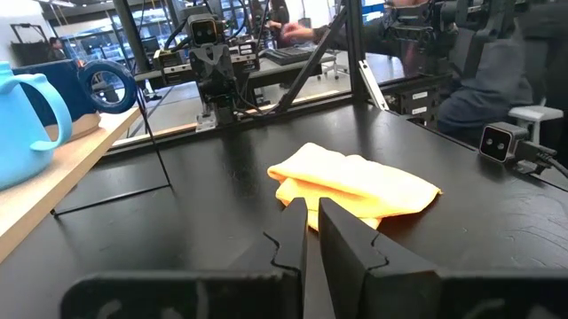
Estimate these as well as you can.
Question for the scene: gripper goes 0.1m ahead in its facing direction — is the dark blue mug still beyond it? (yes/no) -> Yes.
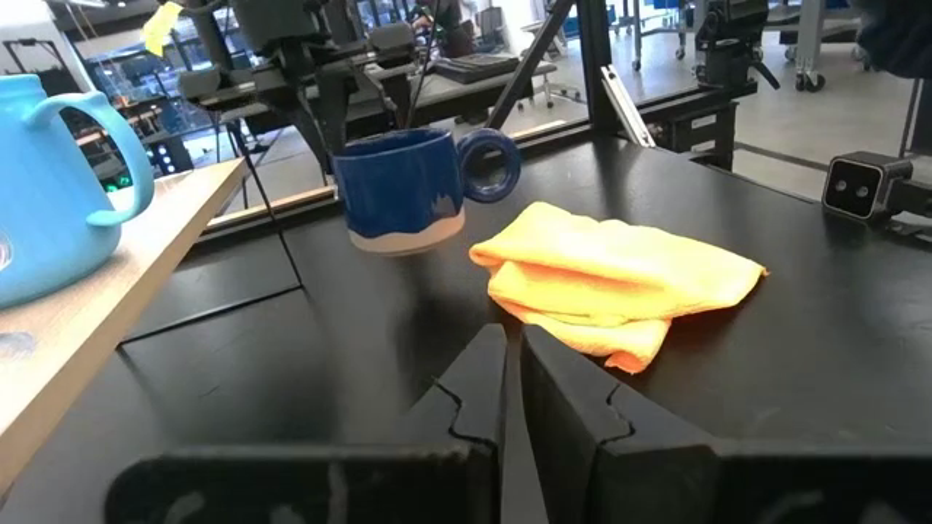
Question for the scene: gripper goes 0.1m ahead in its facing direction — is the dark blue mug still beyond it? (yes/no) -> Yes.
